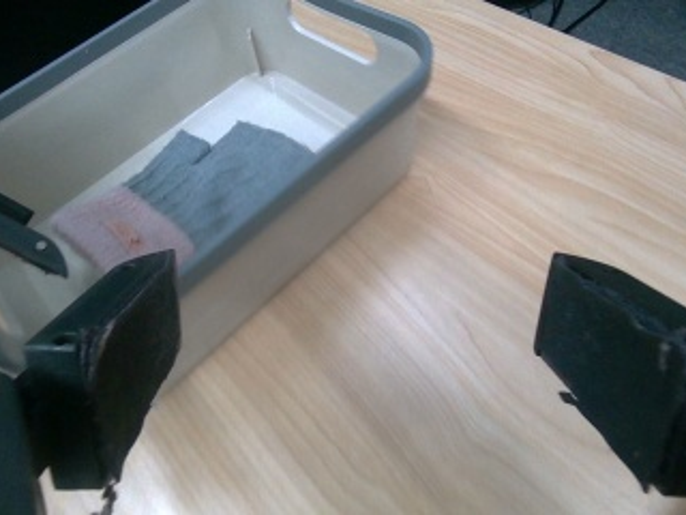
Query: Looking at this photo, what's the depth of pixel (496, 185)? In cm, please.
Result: 31.1 cm.
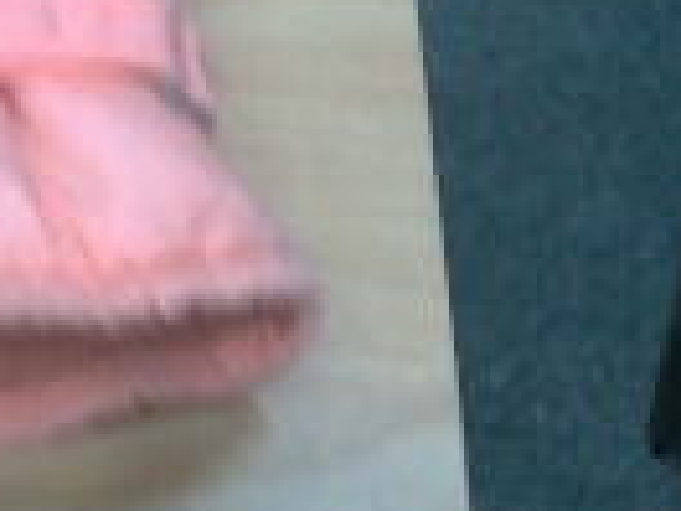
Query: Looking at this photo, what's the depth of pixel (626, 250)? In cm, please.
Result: 108.5 cm.
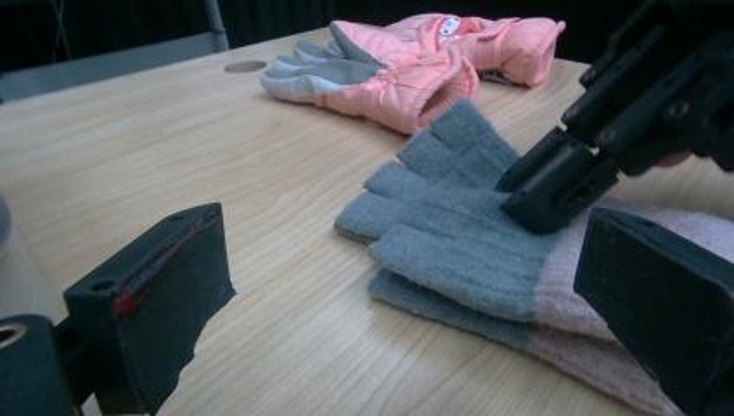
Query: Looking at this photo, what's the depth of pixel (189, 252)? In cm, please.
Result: 8.1 cm.
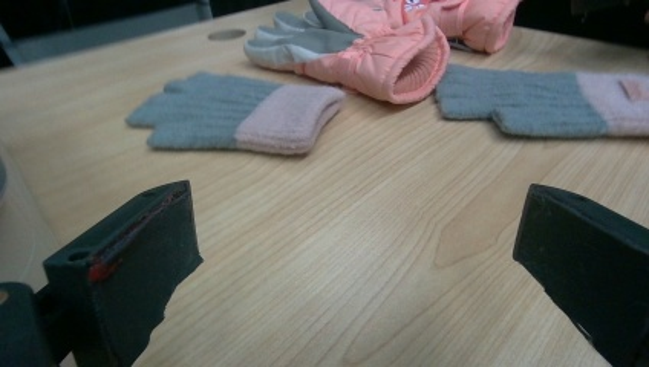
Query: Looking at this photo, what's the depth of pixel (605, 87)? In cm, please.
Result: 24.1 cm.
